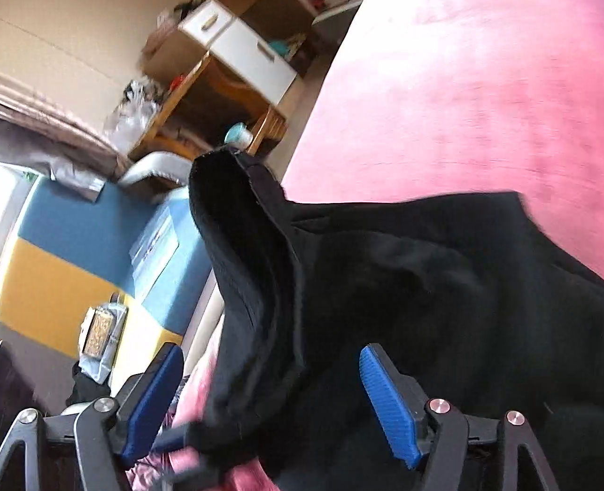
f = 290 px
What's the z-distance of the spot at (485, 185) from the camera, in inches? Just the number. 6.9
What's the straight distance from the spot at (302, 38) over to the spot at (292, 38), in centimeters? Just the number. 10.9
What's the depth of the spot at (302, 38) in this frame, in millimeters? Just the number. 1487
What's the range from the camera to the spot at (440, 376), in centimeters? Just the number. 14.0
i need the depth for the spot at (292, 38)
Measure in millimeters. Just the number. 1553
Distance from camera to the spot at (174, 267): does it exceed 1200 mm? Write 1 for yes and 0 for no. 0
